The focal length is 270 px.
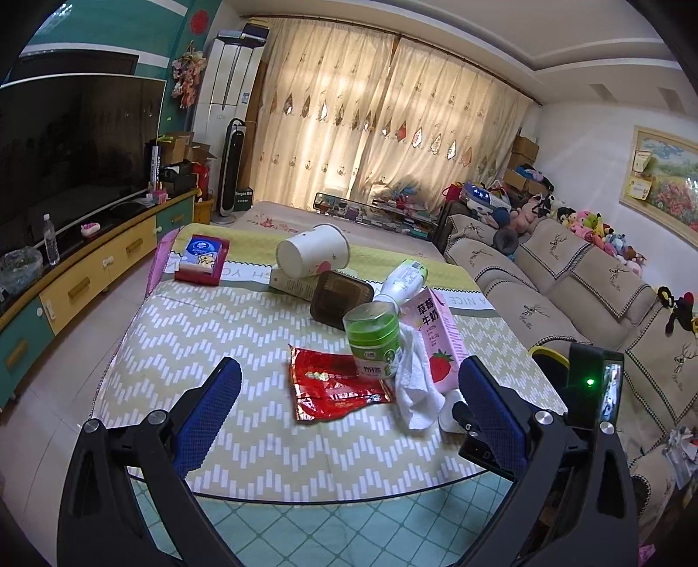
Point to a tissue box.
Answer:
[200, 257]

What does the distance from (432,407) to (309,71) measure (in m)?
3.076

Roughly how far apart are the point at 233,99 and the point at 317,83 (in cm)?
90.3

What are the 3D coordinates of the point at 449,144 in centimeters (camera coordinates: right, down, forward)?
(113.0, -159.1, 252.2)

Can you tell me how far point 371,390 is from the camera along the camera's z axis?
27.3 centimetres

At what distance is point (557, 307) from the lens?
4.813ft

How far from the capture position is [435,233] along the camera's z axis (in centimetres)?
266.6

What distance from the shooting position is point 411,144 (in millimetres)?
2578

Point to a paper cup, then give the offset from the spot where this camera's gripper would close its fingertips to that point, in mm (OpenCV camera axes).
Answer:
(314, 253), offset (-42, -79, 212)

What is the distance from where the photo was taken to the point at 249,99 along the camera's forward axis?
2001 mm

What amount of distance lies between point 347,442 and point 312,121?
9.690 feet

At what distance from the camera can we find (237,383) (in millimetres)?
104

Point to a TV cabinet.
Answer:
[87, 270]

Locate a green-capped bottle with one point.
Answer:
(404, 279)

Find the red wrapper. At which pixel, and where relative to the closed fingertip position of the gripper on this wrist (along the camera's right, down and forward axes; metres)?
[336,388], offset (-0.011, 0.068, 0.132)

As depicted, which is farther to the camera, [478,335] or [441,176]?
[441,176]

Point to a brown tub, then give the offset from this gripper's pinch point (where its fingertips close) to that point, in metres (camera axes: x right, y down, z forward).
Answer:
[340, 301], offset (-0.009, -0.018, 0.211)

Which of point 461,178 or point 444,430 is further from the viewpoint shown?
point 461,178

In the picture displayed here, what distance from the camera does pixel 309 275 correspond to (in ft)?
1.157

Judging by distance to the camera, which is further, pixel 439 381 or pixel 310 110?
pixel 310 110

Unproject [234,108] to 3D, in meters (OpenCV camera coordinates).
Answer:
(-1.059, -1.691, 1.957)

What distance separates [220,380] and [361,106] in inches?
118.95

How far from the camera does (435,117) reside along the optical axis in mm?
2372
